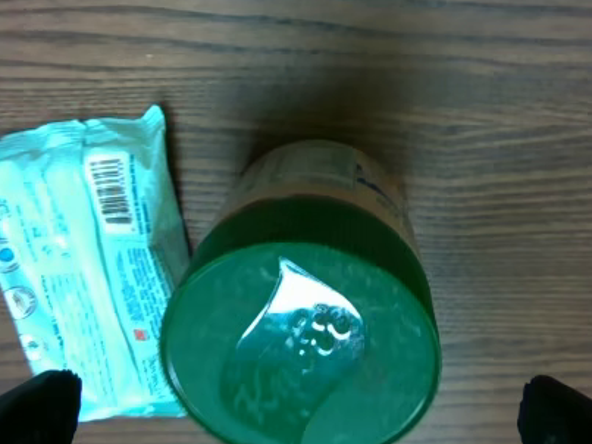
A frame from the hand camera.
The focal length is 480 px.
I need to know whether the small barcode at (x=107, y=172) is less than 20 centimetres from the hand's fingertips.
yes

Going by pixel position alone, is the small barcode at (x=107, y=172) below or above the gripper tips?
above

